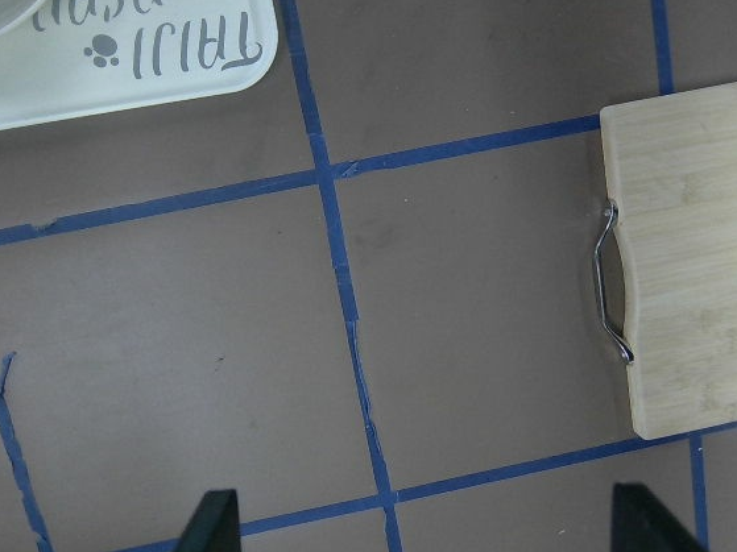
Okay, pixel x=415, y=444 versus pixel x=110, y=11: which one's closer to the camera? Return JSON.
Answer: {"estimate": "pixel x=110, y=11"}
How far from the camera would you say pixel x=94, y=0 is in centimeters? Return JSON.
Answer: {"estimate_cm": 37}
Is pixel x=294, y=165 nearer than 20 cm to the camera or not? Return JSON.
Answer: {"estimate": false}
